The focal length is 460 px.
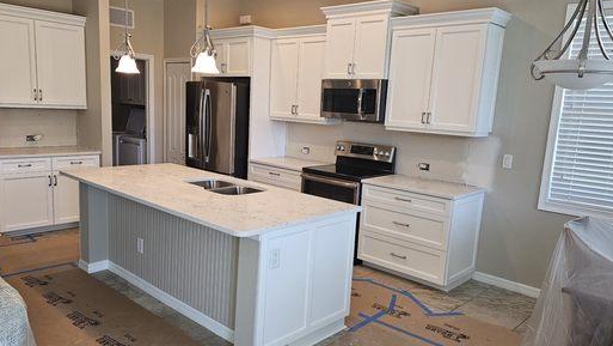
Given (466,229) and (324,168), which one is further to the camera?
(324,168)

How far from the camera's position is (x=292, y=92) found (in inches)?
206

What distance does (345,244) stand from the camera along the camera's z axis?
301cm

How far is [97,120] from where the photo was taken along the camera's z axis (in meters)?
5.26

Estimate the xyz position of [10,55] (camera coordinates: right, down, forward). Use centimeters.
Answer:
(-309, -122, 474)

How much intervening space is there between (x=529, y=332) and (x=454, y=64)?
2378 mm

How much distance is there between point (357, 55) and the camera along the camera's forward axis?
4.47 meters

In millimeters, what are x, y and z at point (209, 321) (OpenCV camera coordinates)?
(-645, 988, 3025)

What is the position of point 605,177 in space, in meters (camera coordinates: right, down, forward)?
(2.29, 0.04, 3.61)

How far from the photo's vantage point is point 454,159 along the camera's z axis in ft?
14.2

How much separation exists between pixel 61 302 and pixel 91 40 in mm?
3151

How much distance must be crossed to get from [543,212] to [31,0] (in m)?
5.64

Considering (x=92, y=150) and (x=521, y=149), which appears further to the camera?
(x=92, y=150)

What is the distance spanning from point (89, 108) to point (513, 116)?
455 cm

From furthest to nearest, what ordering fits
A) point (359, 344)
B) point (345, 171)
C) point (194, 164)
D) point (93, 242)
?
point (194, 164) → point (345, 171) → point (93, 242) → point (359, 344)

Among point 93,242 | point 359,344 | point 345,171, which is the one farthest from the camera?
point 345,171

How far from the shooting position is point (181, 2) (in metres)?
5.96

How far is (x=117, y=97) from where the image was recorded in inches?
305

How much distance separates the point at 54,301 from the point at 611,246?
3.50m

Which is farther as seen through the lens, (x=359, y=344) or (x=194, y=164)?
(x=194, y=164)

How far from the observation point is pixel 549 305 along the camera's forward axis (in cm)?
208

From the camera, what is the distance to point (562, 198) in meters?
3.80

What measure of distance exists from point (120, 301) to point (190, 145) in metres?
2.55
